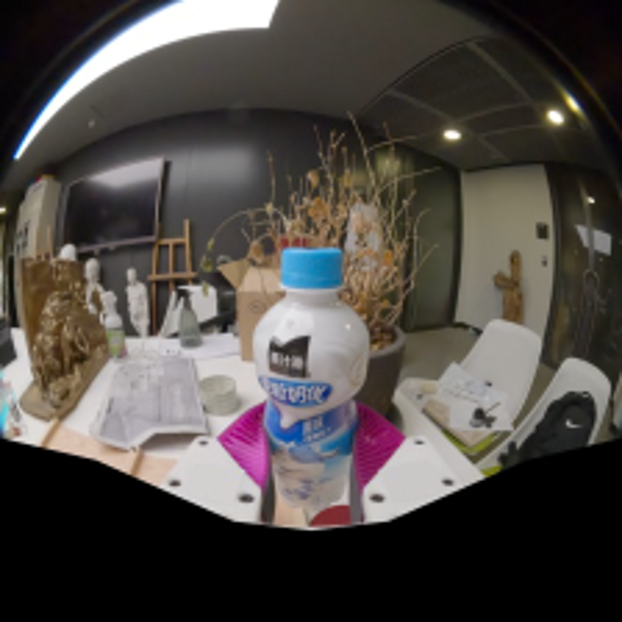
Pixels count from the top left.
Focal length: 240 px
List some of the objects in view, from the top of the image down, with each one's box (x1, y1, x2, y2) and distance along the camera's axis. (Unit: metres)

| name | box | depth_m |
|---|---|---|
| wooden easel | [147, 219, 197, 333] | 2.071 |
| brown cardboard box | [219, 258, 283, 361] | 0.656 |
| white figurine | [125, 267, 150, 339] | 1.794 |
| white chair | [161, 286, 217, 339] | 1.607 |

